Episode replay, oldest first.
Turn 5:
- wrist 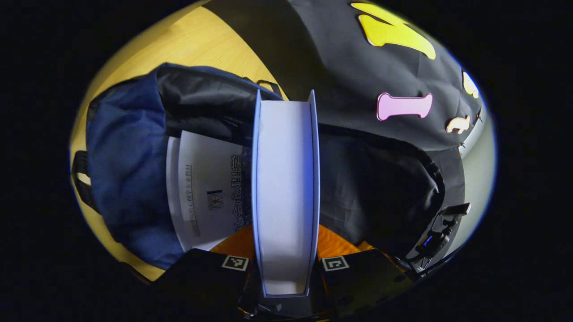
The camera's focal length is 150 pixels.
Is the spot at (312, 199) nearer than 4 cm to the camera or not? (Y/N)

N

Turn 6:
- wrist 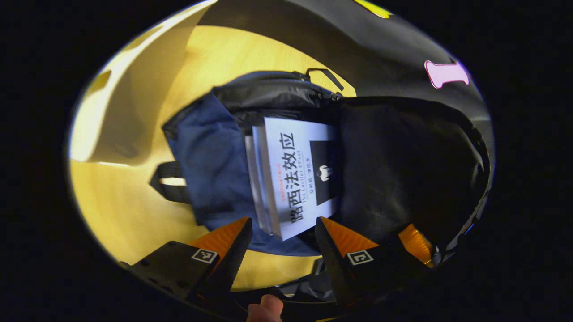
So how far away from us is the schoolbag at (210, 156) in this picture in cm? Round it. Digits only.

19

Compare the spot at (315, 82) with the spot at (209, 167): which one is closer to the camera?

spot at (209, 167)

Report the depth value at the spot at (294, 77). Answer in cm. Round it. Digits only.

26

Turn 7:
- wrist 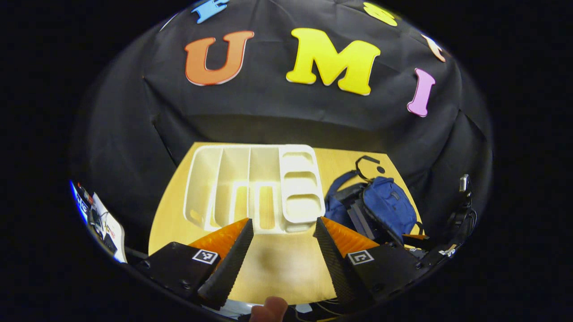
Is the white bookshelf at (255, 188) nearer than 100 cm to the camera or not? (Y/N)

Y

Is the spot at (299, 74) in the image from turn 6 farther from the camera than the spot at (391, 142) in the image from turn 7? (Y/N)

N

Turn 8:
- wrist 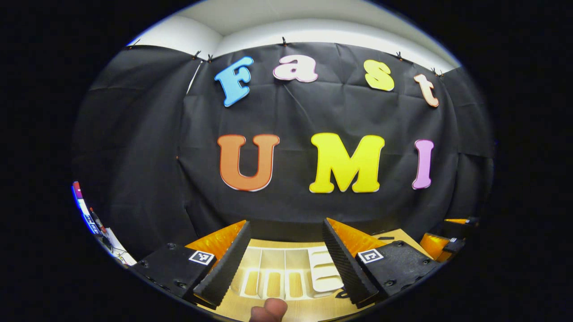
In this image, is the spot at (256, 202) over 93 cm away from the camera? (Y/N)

N

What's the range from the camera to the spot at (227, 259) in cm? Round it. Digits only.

7

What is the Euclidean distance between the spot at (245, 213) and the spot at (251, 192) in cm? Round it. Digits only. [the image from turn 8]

15

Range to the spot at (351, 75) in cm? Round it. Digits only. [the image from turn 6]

37

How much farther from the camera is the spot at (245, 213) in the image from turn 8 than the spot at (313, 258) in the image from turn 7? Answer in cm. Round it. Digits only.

33

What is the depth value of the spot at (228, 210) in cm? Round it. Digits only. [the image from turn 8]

68

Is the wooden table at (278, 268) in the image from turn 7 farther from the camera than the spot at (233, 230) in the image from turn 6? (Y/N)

Y

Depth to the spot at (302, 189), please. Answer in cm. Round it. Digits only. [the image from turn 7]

36

